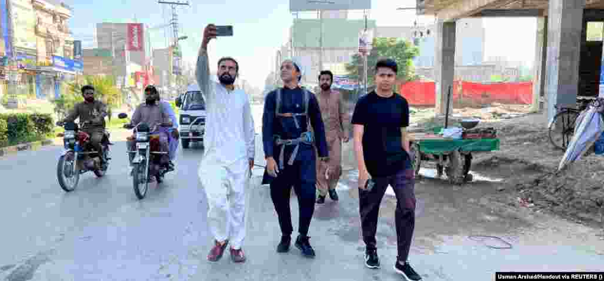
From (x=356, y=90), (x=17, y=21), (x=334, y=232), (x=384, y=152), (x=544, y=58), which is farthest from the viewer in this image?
(x=17, y=21)

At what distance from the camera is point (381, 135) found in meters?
3.50

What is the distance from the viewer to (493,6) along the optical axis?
1745 cm

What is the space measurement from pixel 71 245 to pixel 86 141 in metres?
3.51

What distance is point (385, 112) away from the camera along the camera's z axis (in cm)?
346

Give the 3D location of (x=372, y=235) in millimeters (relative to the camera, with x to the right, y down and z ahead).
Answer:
(602, 811, 3682)

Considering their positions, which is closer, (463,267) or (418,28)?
(463,267)

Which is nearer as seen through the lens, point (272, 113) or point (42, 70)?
point (272, 113)

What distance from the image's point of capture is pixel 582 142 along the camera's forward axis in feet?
22.1

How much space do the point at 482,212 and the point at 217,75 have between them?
12.8ft

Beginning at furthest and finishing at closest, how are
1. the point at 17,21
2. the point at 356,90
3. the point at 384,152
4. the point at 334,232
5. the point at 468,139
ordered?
the point at 17,21, the point at 356,90, the point at 468,139, the point at 334,232, the point at 384,152

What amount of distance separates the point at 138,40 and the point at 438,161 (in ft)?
203

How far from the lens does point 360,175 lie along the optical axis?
3.46 metres

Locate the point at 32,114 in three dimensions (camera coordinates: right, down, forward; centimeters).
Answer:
(-972, -94, 1559)

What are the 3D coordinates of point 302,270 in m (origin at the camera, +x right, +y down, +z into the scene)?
(0.01, 1.11, 3.70)

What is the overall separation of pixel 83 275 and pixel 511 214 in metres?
4.89

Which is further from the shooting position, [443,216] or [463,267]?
[443,216]

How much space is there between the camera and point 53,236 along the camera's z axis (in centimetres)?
471

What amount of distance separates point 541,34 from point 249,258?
2265cm

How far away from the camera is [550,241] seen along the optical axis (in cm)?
448

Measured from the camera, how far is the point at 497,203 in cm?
609

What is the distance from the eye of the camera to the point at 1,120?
43.0 ft

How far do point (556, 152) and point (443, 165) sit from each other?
3.20 meters
